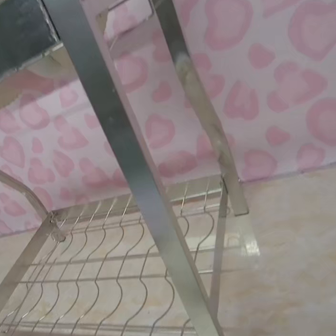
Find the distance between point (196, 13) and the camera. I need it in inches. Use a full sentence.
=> The estimated depth of point (196, 13) from the camera is 20.3 inches.
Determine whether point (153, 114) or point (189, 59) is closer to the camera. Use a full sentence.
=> Between point (153, 114) and point (189, 59), the one that comes first in depth is point (189, 59).
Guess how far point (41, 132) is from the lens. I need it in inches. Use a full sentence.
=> The photo places point (41, 132) at a depth of 26.0 inches.
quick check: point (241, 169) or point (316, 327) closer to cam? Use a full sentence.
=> Looking at point (241, 169) and point (316, 327), the camera sits closer to point (316, 327).
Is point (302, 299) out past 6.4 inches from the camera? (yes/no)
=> Yes.
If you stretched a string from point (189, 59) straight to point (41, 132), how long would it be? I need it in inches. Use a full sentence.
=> The actual distance between point (189, 59) and point (41, 132) is close to 16.3 inches.
